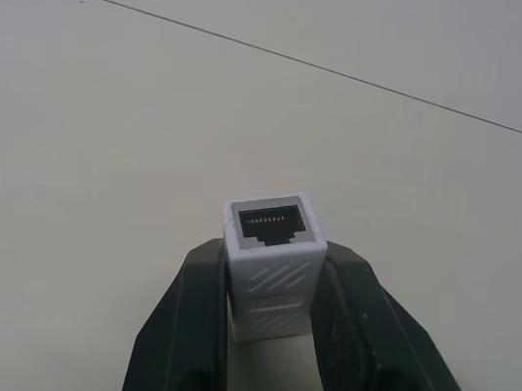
- How far off is the tiny white boxy plastic coupler at pixel (274, 264) from whoever took this picture?
Options: 8 centimeters | 4 centimeters | 27 centimeters | 15 centimeters
- 8 centimeters
- Does the tiny white boxy plastic coupler at pixel (274, 264) measure less than 5 centimeters from side to side?
Options: Yes | No
- Yes
